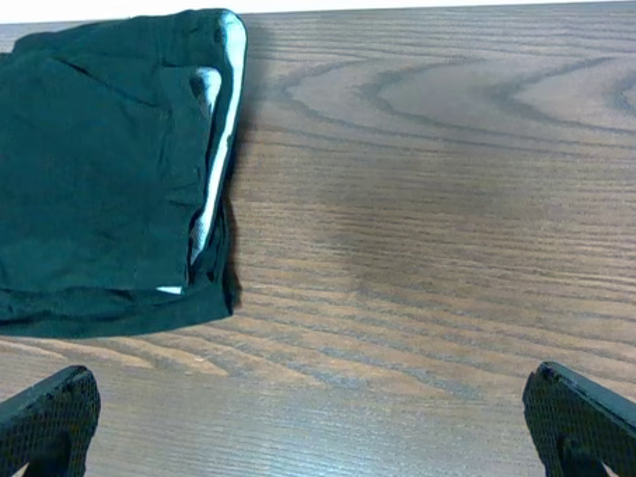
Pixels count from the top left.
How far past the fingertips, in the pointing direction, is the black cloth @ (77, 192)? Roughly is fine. 0.26 meters
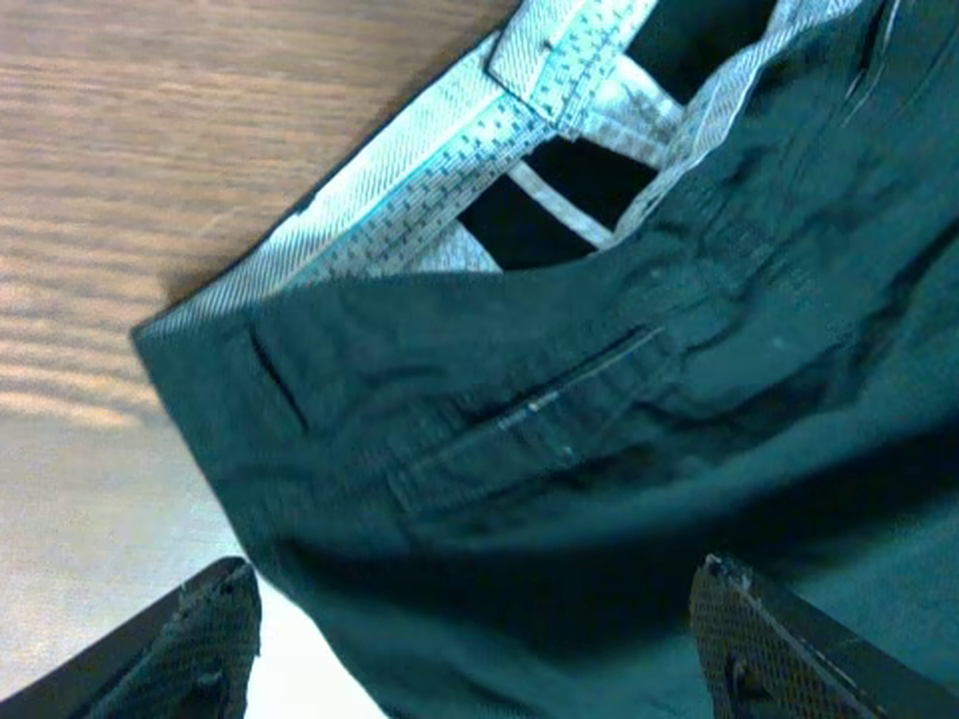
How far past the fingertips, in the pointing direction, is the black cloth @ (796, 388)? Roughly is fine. 0.18 meters
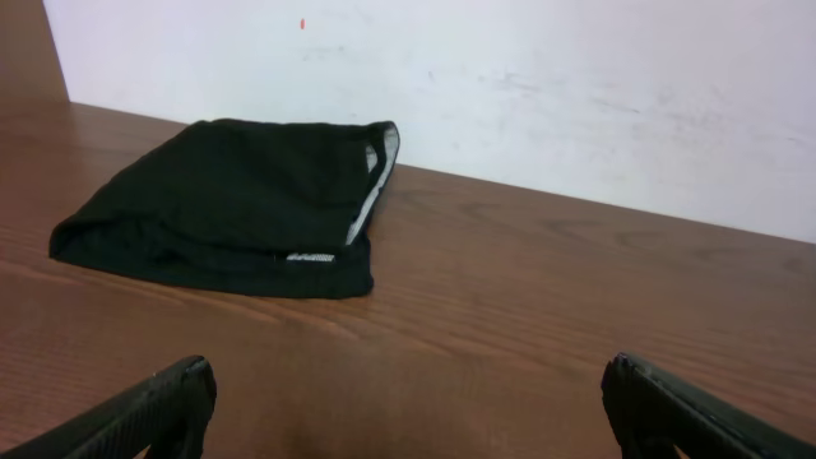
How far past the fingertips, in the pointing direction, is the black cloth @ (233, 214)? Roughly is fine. 0.26 meters
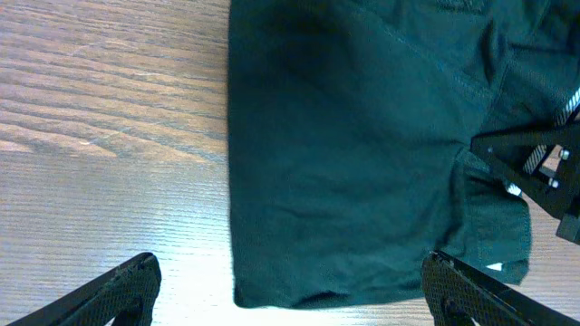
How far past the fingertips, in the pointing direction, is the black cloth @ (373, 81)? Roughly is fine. 0.20 meters
